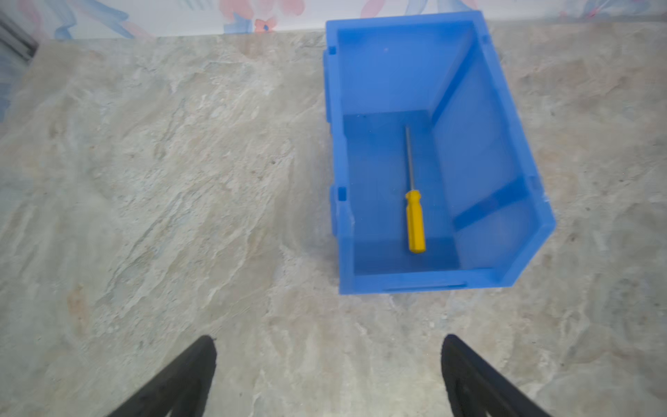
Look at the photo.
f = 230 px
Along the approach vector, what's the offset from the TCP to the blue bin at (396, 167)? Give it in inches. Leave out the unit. 9
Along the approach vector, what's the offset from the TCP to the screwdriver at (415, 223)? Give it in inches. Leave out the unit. 7
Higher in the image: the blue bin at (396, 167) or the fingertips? the blue bin at (396, 167)
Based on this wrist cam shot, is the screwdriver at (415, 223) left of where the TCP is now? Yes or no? no
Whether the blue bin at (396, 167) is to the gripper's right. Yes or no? yes
